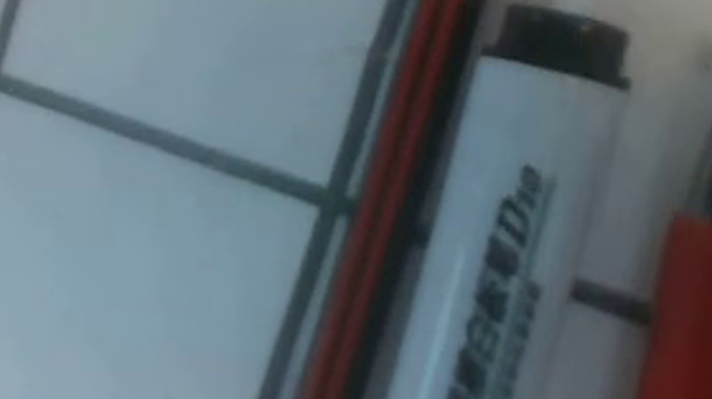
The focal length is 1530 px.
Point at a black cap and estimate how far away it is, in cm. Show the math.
Pixel: (540, 36)
Edges: (503, 28), (624, 58)
Size in pixels = √((624 − 503)² + (58 − 28)²) = 125 px
True size ≈ 1.3 cm
Depth = focal length × true size / size in pixels = 1530 × 1.3 / 125 = 15.9 cm
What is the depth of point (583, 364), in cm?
16.5
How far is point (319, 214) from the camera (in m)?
0.179
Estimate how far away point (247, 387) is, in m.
0.182
